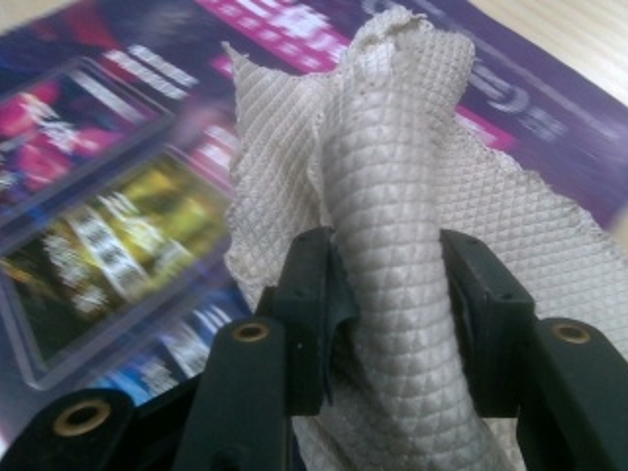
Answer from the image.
Depth of the bunched beige waffle-weave cloth @ (391, 148) from the viewer?
(1) 0.152 m
(2) 0.077 m
(2)
In the actual world, pixel (32, 379) is how far from the bunched beige waffle-weave cloth @ (391, 148)?
(1) 0.148 m
(2) 0.098 m
(2)
How big is the depth gap between pixel (32, 379) and pixel (411, 432)?
(1) 0.034 m
(2) 0.020 m
(3) 0.057 m
(1)
